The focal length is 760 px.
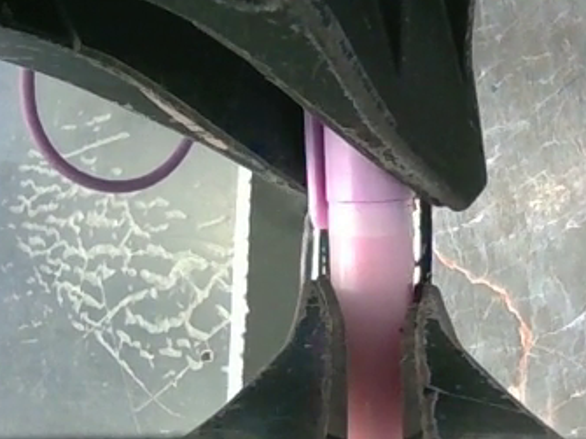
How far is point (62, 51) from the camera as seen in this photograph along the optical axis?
0.108 metres

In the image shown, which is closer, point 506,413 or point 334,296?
point 506,413

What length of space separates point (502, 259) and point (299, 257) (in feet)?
0.392

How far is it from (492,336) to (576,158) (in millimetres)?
85

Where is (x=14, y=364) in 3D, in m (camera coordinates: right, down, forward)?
(-0.203, 0.108, 0.592)

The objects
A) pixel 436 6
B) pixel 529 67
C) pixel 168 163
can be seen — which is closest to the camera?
pixel 436 6

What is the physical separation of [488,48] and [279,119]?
0.236m

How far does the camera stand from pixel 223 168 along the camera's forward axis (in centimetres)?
46.1

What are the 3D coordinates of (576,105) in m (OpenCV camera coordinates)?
(0.122, -0.049, 0.311)

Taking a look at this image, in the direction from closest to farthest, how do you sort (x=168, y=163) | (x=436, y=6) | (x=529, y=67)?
(x=436, y=6), (x=529, y=67), (x=168, y=163)

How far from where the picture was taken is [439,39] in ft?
0.400

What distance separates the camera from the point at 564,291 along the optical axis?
0.303 meters

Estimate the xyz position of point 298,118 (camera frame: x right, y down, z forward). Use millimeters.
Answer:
(2, -19, 143)

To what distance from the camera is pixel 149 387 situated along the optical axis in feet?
1.567

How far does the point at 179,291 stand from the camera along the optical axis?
472mm

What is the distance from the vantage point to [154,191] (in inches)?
19.81

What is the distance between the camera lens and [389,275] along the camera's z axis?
0.436 ft

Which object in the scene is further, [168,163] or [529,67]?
[168,163]

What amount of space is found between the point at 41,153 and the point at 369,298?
52.6cm

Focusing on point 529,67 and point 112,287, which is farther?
point 112,287

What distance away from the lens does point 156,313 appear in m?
0.484

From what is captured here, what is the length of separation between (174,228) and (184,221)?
1.0 centimetres
